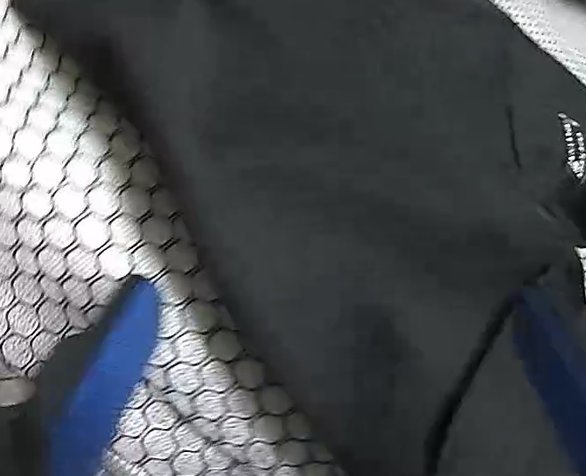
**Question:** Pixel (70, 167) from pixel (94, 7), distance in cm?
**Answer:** 5.7

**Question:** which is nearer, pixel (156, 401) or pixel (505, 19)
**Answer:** pixel (156, 401)

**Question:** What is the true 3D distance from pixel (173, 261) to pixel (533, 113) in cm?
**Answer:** 26.6

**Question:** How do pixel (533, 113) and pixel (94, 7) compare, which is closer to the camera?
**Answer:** pixel (94, 7)

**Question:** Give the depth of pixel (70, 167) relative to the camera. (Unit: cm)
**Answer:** 15.1

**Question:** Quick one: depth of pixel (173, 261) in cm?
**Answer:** 15.8

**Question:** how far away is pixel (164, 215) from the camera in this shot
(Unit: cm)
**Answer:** 16.3

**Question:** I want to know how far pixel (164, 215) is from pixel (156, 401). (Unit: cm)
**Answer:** 5.7

